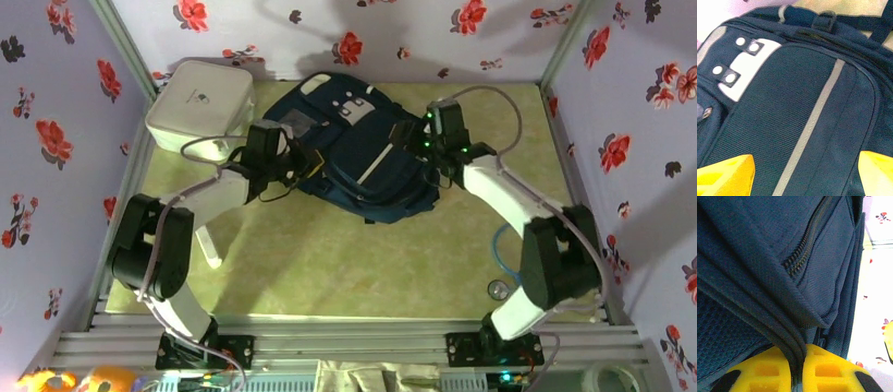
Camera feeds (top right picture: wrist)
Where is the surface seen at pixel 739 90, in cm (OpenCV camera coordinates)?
(-7.8, -1.1, 22.8)

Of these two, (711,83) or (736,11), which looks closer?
(711,83)

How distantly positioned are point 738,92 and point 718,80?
0.051 metres

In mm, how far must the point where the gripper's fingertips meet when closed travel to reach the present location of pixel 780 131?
97

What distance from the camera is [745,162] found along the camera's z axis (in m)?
0.083

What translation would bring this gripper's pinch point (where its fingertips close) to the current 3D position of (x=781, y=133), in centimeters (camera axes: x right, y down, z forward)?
(-2.2, 0.4, 9.2)

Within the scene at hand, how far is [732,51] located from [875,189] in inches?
10.65

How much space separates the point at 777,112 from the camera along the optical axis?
7.59 inches

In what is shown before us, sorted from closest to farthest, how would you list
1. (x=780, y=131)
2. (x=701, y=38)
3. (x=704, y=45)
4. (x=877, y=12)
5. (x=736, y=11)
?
(x=780, y=131) → (x=877, y=12) → (x=704, y=45) → (x=736, y=11) → (x=701, y=38)

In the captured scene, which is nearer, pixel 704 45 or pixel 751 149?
pixel 751 149

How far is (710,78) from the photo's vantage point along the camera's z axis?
10.44 inches

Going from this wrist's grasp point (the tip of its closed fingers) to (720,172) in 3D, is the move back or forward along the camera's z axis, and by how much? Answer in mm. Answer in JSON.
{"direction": "back", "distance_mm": 21}

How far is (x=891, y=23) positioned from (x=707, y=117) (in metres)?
0.313

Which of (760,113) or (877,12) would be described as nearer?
(760,113)

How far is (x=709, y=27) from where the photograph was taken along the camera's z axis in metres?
0.434

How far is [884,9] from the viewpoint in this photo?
0.781ft

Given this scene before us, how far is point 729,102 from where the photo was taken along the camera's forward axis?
232 millimetres

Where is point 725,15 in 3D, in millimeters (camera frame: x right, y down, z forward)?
(-174, -206, 402)

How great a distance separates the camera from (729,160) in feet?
0.278

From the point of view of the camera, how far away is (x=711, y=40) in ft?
1.008

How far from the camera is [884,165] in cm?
6.9

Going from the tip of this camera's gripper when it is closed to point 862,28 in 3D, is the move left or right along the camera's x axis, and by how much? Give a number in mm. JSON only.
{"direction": "right", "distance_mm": 105}

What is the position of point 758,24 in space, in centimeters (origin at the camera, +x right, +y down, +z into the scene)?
(-6.3, -12.7, 27.7)

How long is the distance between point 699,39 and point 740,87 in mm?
353

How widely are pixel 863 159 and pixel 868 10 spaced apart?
10.39 inches

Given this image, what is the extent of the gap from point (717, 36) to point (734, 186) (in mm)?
302

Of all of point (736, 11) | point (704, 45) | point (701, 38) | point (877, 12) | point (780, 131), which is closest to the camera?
point (780, 131)
